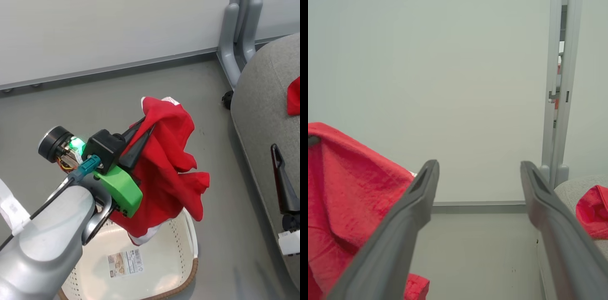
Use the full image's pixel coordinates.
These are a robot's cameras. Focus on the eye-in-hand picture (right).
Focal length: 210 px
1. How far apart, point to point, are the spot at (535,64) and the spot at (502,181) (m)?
Around 0.411 meters.
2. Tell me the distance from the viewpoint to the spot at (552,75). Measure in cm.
The camera is 59.1 centimeters from the spot at (552,75).
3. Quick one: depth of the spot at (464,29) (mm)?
It's 576 millimeters away.
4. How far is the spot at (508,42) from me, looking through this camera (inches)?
Around 22.6 inches.
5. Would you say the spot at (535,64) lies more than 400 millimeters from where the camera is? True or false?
True.
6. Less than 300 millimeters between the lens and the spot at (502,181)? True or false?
False.
